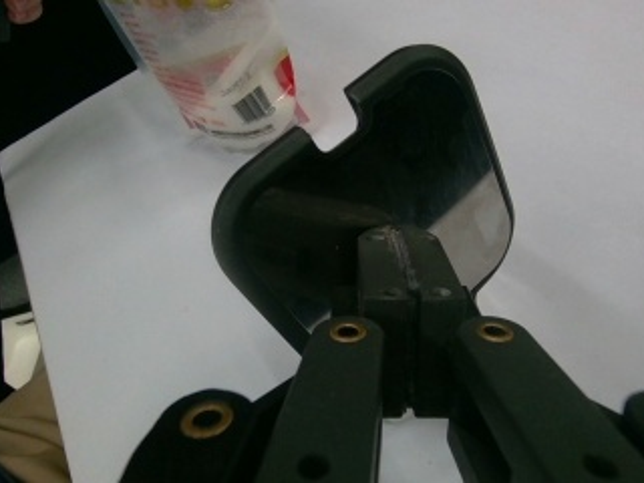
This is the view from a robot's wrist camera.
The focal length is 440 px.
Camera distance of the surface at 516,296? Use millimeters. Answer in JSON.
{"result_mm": 214}

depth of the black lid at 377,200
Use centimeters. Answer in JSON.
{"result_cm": 12.2}

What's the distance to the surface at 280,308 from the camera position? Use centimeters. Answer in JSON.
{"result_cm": 12.1}

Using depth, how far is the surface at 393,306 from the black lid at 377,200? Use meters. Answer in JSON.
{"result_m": 0.050}

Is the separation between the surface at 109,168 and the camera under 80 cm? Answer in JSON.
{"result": true}

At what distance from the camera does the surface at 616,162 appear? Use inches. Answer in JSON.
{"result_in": 9.4}

